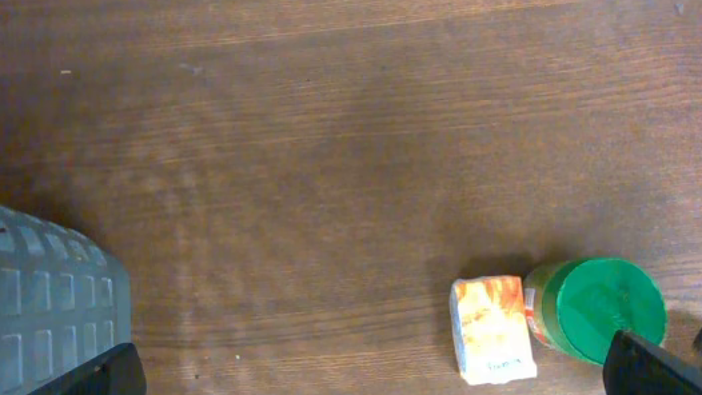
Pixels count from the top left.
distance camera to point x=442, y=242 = 14.1 in
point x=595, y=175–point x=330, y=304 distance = 9.7 in
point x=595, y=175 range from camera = 14.0 in
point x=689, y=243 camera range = 13.3 in
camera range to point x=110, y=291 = 13.3 in
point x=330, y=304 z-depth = 14.0 in
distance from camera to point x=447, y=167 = 14.6 in
